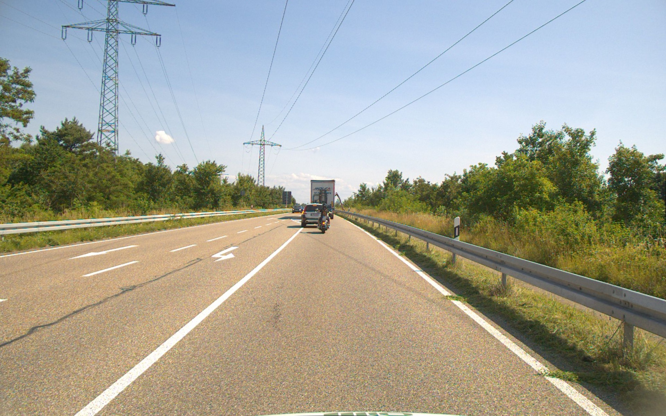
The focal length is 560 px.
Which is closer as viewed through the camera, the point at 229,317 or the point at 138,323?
the point at 138,323

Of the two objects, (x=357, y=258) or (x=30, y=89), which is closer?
(x=357, y=258)

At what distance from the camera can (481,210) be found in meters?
29.1

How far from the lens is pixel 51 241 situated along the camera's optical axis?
18.5m

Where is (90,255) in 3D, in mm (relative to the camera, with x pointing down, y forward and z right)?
(1374, 15877, -7031)

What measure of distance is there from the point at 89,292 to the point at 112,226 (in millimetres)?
16469

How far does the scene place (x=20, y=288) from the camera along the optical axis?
32.1ft

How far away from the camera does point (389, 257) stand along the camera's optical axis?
53.7ft

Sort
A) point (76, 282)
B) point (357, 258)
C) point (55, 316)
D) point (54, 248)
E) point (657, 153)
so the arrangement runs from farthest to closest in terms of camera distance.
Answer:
point (657, 153) > point (54, 248) > point (357, 258) > point (76, 282) > point (55, 316)

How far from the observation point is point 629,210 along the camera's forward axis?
888 inches

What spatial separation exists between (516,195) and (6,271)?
22.5 metres

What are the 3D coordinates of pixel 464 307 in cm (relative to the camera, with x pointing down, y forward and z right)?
(149, 853, 192)

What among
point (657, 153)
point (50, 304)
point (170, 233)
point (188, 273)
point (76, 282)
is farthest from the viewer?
point (170, 233)

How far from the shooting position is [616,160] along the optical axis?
892 inches

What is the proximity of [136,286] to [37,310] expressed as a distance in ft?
7.39

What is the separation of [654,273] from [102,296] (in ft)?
33.6

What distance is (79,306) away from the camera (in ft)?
26.9

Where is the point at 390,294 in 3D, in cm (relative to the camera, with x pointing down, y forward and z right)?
(148, 966, 89)

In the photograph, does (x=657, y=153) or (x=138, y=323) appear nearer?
(x=138, y=323)

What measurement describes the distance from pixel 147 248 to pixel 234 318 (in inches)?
467

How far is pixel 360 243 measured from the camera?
22.2 meters

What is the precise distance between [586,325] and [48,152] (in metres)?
63.1

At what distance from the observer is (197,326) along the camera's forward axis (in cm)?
696
